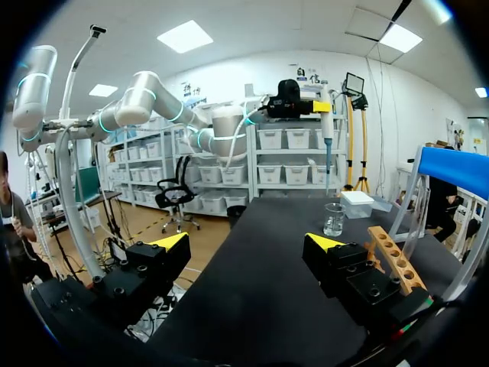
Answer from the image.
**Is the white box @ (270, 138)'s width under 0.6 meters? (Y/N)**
Y

